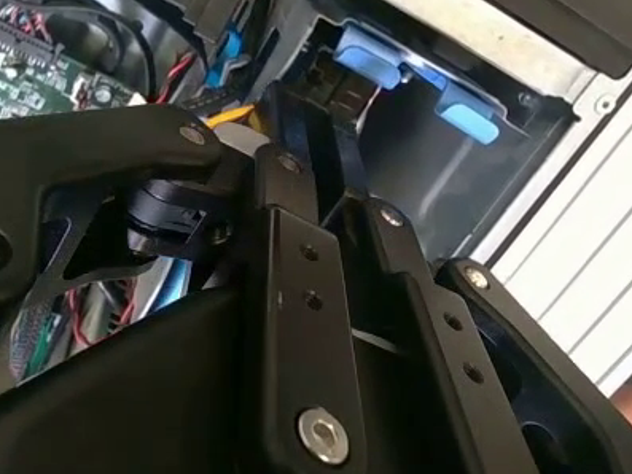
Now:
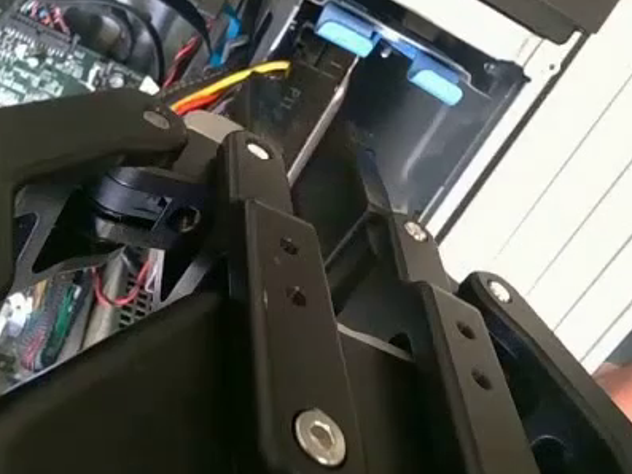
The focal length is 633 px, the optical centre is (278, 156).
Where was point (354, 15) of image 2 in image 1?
[378, 39]
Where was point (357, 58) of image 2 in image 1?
[379, 88]
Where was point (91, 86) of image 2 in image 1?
[75, 100]
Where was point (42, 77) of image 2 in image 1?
[21, 88]
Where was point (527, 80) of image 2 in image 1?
[577, 119]
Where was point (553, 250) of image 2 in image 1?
[565, 278]
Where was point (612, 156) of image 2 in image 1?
[631, 181]
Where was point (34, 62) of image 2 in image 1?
[12, 73]
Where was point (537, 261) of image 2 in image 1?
[548, 289]
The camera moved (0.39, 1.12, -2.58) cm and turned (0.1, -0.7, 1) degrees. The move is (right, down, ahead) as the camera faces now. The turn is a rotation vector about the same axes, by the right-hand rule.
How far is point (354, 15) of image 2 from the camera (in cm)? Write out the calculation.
Same point in image 1: (378, 39)
Lens distortion: small
Corrected for the turn = (378, 39) rotated by (-0.1, 0.7, -1) degrees = (384, 38)
Shift in x = 384 - 354 = 30 px
Pixels from centre = 384 - 278 = 106 px
Depth = (focal length * move right - pixels from centre * move ahead) / shift = (633 * 0.39 - 106 * (-2.58)) / 30 = (246.87 - (-273.48)) / 30 = 520.35 / 30 = 17.3 cm
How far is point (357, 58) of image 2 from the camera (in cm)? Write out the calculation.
Same point in image 1: (379, 88)
Lens distortion: small
Corrected for the turn = (379, 88) rotated by (-0.1, 0.7, -1) degrees = (386, 87)
Shift in x = 386 - 357 = 29 px
Pixels from centre = 386 - 278 = 108 px
Depth = (focal length * move right - pixels from centre * move ahead) / shift = (633 * 0.39 - 108 * (-2.58)) / 29 = (246.87 - (-278.64)) / 29 = 525.51 / 29 = 18.1 cm
